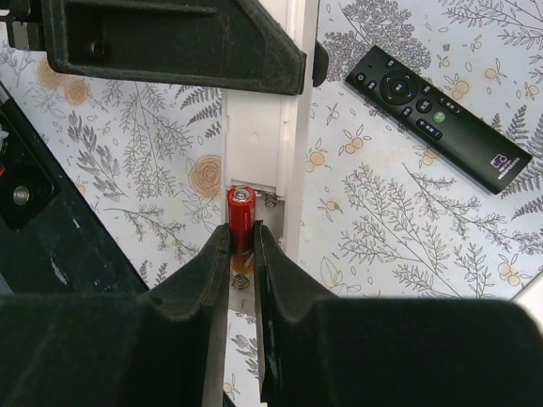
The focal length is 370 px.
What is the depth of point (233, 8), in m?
0.114
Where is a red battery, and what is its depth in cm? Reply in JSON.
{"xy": [242, 195], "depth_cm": 13.8}
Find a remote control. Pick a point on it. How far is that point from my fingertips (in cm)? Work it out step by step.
Where the fingertips would meet: at (243, 233), depth ≈ 14.9 cm
Remote control: at (474, 148), depth ≈ 28.4 cm
Ahead = object depth - fingertip depth = 28.4 - 14.9 = 13.5 cm
Right of the fingertips ≈ 17.9 cm
Down from the fingertips ≈ -4.8 cm
Straight-line distance = √(ahead² + right² + down²) = √(13.5² + 17.9² + (-4.8)²) = 22.9 cm
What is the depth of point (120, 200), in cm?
36.2
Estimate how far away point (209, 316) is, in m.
0.072
